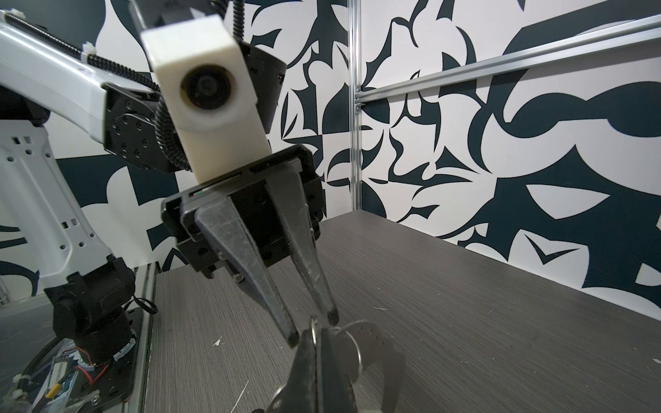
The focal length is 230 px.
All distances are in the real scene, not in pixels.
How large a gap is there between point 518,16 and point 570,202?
354mm

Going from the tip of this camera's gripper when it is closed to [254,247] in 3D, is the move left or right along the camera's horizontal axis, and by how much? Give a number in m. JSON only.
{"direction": "left", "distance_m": 0.035}

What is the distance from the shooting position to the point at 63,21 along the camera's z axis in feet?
1.55

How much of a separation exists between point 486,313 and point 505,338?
2.01 inches

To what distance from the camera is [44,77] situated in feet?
0.73

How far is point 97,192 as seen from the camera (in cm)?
57.3

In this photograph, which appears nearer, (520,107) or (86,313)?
(86,313)

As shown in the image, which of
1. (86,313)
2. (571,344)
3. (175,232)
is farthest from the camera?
(571,344)

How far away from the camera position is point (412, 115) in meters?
0.69

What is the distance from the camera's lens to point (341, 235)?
743 millimetres

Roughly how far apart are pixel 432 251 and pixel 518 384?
33.5cm

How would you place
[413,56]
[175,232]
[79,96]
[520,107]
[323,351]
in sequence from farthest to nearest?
[413,56] → [520,107] → [79,96] → [175,232] → [323,351]

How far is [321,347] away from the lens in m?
0.08

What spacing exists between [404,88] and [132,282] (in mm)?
767

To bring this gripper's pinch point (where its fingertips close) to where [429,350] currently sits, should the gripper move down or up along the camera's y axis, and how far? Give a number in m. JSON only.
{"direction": "down", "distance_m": 0.148}

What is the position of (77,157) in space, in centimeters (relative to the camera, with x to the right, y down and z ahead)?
(-56.6, -11.2, 54.3)

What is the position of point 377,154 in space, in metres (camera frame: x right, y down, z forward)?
(0.212, -0.179, 0.826)

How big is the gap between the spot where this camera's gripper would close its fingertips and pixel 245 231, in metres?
0.07

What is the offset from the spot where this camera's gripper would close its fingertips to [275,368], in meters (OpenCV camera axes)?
(-0.064, 0.168, 0.245)

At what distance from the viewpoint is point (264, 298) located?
113mm

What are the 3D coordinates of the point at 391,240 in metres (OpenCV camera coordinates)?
(0.217, 0.089, 0.688)

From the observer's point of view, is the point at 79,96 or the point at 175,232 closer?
the point at 175,232

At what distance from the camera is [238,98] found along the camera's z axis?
106 mm

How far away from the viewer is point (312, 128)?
812 millimetres

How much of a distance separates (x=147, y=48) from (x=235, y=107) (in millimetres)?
36

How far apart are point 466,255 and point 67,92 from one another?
74.4 cm

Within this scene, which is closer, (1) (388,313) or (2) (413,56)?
(1) (388,313)
